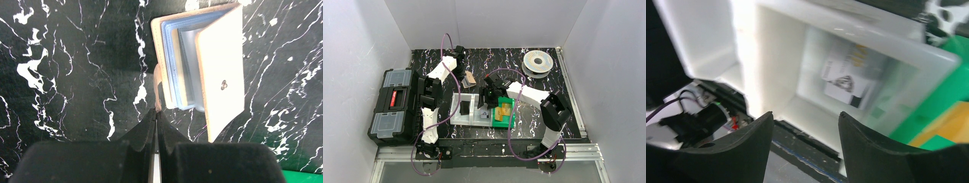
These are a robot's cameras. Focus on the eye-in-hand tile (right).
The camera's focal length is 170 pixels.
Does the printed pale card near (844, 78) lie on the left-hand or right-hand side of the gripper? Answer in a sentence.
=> I'd say right.
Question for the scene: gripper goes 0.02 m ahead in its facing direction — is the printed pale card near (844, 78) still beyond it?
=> Yes.
